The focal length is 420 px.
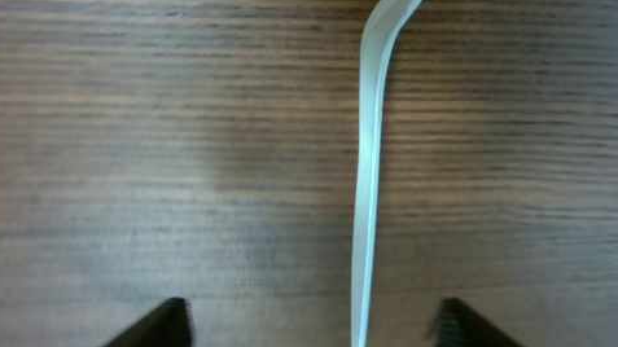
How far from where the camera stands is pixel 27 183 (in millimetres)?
117

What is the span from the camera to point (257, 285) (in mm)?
135

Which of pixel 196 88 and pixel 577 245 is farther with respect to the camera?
pixel 577 245

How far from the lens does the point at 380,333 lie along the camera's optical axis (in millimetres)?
145

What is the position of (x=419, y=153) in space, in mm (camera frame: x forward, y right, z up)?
(115, 30, 6)

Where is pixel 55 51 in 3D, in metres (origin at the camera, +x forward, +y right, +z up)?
(0.101, -0.061, 0.029)

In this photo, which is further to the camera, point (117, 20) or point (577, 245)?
point (577, 245)

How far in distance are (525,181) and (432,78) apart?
43 millimetres

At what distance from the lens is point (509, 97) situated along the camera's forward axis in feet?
0.35

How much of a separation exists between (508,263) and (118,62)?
0.13 metres

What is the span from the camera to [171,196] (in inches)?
4.70

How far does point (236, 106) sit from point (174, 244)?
0.05 metres

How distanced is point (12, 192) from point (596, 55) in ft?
0.53

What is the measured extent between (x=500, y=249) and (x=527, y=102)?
48mm

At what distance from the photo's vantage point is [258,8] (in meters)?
0.10

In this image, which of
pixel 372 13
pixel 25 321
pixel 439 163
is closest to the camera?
pixel 372 13

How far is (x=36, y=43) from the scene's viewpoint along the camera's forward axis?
100mm

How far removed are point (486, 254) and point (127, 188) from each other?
109mm

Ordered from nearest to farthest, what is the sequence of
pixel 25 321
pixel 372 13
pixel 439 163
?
pixel 372 13 → pixel 439 163 → pixel 25 321

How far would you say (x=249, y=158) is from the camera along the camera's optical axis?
11.5 cm

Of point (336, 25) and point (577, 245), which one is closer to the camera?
point (336, 25)

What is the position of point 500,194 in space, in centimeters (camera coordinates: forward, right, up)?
(12.1, 5.6, -0.6)

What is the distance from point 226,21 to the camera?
9.9 centimetres
